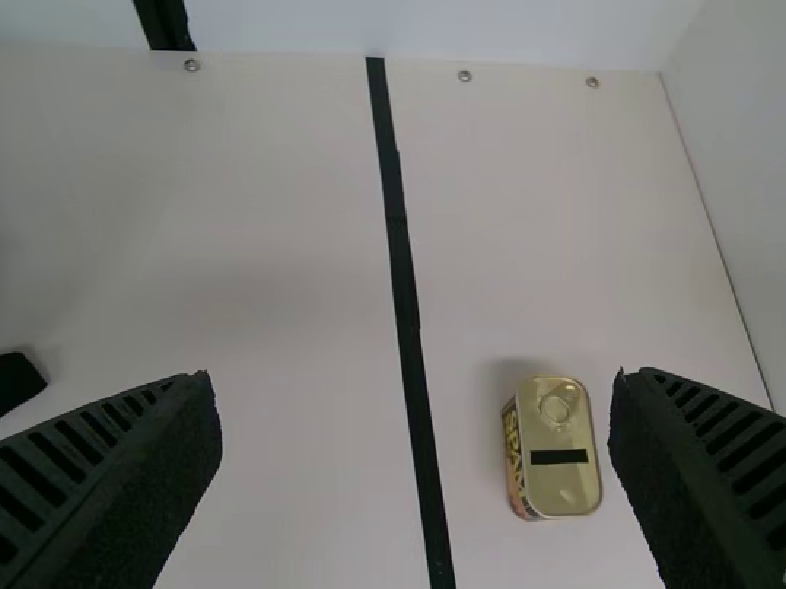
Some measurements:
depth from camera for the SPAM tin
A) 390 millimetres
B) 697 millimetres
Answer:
A) 390 millimetres
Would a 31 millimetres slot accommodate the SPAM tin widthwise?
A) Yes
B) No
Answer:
B) No
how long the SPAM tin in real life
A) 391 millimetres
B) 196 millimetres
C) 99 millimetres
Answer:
C) 99 millimetres
